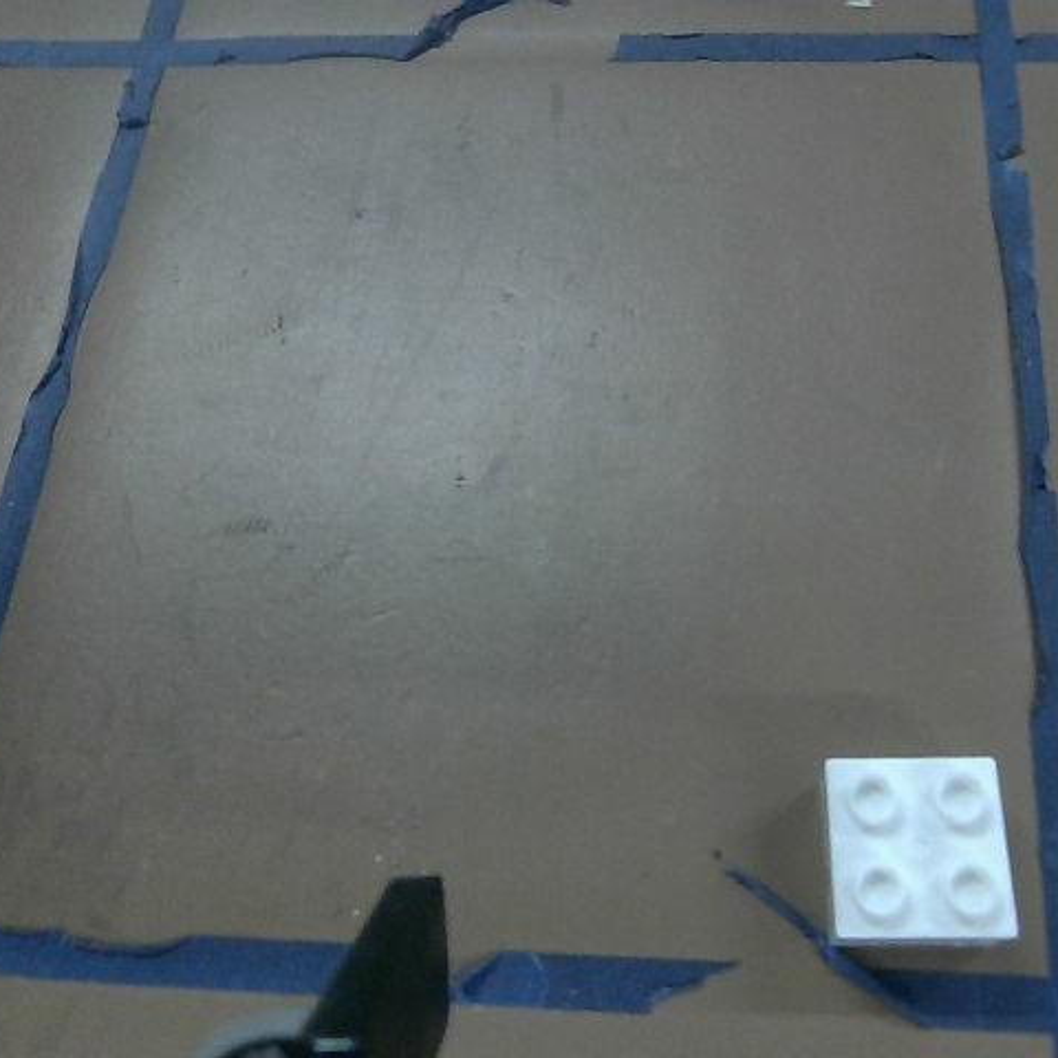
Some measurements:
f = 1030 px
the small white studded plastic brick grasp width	31 mm
